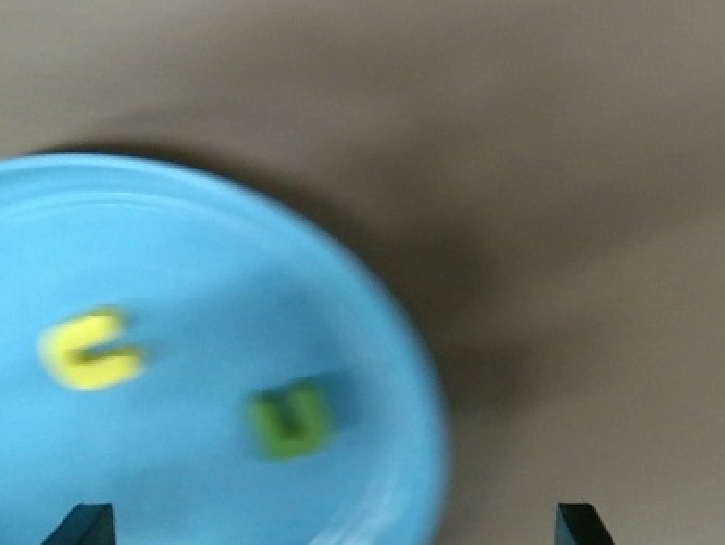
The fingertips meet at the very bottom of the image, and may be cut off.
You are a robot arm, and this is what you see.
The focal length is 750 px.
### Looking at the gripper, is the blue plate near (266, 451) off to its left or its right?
left

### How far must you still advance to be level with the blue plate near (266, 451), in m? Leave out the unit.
0.077

